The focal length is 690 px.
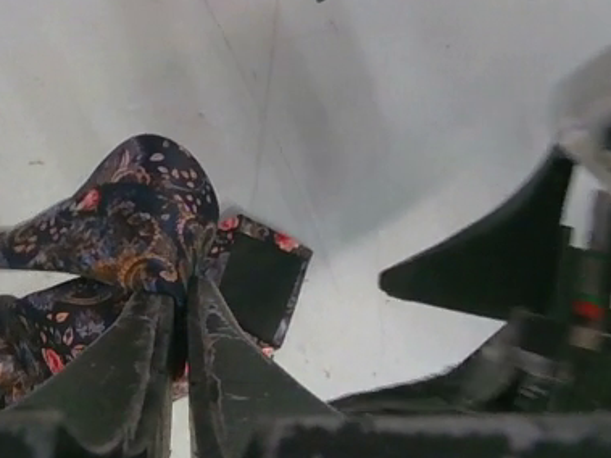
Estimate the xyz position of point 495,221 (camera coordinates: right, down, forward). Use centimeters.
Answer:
(8.5, -0.4, 33.5)

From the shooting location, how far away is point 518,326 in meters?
0.239

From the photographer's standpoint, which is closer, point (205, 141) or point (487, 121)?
point (205, 141)

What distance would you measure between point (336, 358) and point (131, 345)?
12.93 inches

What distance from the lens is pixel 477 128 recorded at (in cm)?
47.1

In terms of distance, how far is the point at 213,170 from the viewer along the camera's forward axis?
36.1 centimetres

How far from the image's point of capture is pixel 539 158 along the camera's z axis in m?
0.509

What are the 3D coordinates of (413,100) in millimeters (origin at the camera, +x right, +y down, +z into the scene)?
(64, -79, 438)

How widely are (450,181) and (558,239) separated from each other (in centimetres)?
13.9

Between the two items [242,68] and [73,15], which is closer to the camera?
[73,15]

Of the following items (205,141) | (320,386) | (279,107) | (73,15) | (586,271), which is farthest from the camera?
(320,386)

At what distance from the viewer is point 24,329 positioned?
0.265 meters

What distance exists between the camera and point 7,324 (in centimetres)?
26.6

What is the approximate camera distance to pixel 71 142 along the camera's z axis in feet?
1.034

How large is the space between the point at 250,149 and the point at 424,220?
13.3 centimetres

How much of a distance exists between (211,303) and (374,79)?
320 mm

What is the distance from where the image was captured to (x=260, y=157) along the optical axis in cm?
37.7

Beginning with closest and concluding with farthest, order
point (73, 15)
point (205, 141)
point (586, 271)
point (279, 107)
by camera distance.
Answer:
point (586, 271) < point (73, 15) < point (205, 141) < point (279, 107)

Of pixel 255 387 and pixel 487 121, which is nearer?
pixel 255 387

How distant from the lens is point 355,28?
1.336 feet

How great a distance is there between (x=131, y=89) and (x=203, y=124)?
4.3 cm

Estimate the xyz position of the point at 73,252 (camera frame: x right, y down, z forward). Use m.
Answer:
(-0.053, 0.005, 0.152)

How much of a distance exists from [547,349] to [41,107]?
0.229 m
